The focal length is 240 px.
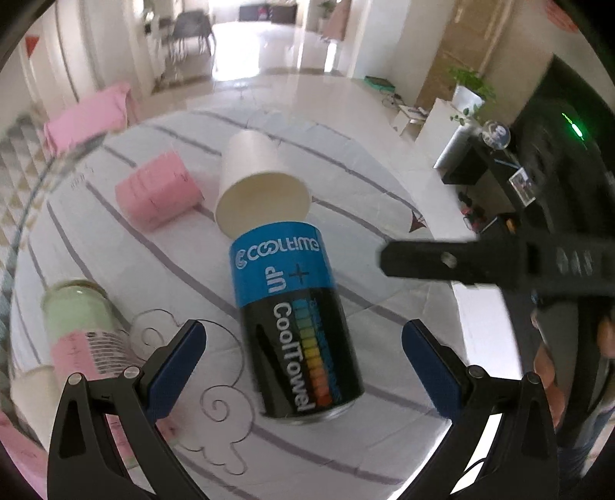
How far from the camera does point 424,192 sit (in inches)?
50.72

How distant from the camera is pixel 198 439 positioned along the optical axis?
0.390 feet

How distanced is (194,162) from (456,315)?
0.32 metres

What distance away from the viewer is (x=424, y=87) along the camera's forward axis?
1485 millimetres

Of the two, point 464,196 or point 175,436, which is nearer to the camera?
point 175,436

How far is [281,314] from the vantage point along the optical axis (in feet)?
0.38

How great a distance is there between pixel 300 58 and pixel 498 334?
3.53m

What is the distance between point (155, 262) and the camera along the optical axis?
178mm

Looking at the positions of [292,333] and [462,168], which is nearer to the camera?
[292,333]

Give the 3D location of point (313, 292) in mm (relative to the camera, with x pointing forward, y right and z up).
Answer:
(122, 6, -20)

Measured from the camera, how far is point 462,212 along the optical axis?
4.149ft

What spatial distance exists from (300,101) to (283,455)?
2.11 m

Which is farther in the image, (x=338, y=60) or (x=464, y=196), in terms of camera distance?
(x=338, y=60)

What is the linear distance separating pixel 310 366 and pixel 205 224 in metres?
0.15

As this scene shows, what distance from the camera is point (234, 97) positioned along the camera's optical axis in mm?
1705

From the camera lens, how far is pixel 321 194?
0.743 ft

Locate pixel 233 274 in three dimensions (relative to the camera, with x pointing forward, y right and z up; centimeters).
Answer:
(13.9, -4.2, -1.3)

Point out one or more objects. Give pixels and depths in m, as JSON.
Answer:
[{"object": "CoolTowel can", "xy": [296, 327], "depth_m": 0.112}]
